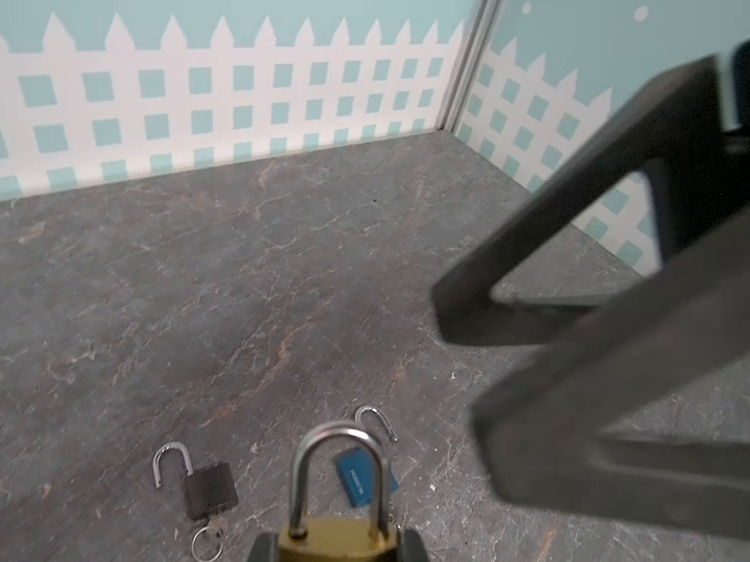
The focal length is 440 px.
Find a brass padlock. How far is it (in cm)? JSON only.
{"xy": [338, 555], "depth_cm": 8.3}
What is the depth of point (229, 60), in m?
0.57
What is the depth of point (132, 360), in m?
0.38
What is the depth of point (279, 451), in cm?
34.8
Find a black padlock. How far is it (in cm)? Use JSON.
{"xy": [212, 497], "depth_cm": 30.4}
